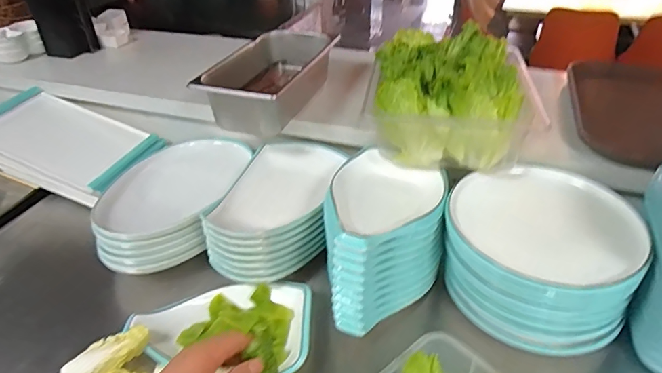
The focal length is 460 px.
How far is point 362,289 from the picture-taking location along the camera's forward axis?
0.606 meters

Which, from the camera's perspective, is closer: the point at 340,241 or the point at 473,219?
the point at 340,241

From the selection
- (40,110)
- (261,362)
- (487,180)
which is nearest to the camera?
(261,362)

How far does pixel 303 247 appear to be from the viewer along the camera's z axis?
0.746 metres

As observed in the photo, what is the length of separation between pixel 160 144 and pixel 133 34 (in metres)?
0.499

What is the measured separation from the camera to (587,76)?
109.7 cm

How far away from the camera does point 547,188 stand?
700 mm

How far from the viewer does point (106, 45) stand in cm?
125.5

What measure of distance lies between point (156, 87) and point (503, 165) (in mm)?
991

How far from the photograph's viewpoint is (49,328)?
2.372 ft

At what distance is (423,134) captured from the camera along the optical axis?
71.9 cm

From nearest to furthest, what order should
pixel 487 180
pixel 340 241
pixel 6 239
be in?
pixel 340 241 → pixel 487 180 → pixel 6 239

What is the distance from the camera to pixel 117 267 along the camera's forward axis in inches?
29.70

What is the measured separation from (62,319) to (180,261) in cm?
19.8

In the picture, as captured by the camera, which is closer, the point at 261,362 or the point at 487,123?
the point at 261,362

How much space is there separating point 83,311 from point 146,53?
2.718ft

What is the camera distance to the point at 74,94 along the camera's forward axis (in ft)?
3.412

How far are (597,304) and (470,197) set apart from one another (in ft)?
0.781

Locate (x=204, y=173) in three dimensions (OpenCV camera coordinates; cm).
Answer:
(-25.8, -2.7, 92.6)

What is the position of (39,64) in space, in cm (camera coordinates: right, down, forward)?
(-79.1, -33.3, 121.3)

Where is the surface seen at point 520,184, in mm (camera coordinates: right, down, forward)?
(299, -5, 724)

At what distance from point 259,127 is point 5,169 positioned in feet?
2.136

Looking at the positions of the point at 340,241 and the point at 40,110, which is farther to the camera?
the point at 40,110
